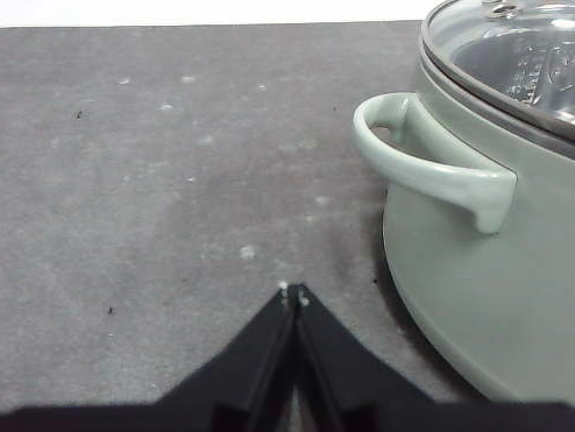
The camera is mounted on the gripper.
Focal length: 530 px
<question>Say the depth of the surface at (518,126).</question>
<answer>around 16.9 centimeters</answer>
<question>Say the depth of the surface at (370,307).</question>
<answer>around 29.0 centimeters</answer>
<question>Say the depth of the surface at (275,114).</question>
<answer>around 48.9 centimeters</answer>
<question>Say the depth of the surface at (76,417).</question>
<answer>around 5.7 centimeters</answer>
<question>Say the depth of the surface at (504,213).</question>
<answer>around 17.8 centimeters</answer>
<question>Say the depth of the surface at (186,7).</question>
<answer>around 71.0 centimeters</answer>
